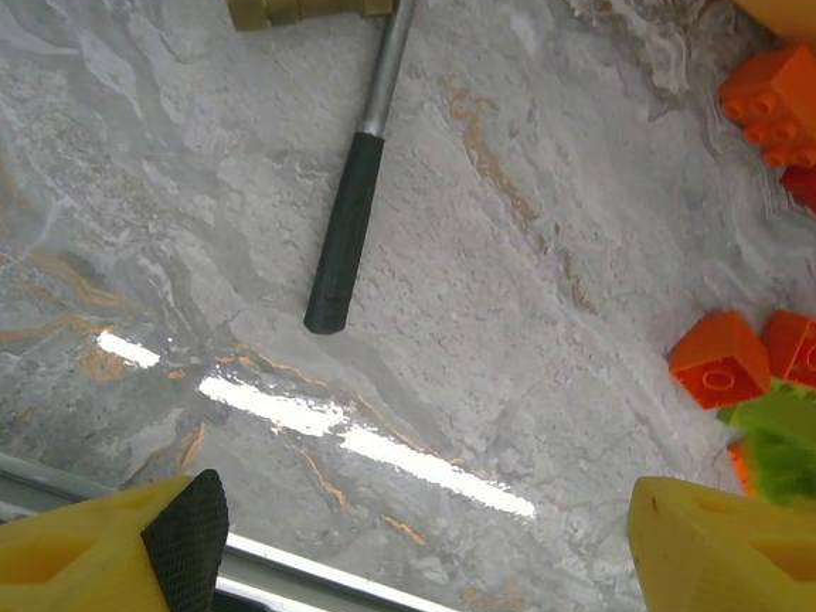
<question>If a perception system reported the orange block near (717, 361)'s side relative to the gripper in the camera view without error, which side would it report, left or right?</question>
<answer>Right.</answer>
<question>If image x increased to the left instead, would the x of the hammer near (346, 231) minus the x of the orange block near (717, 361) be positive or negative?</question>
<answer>Positive.</answer>
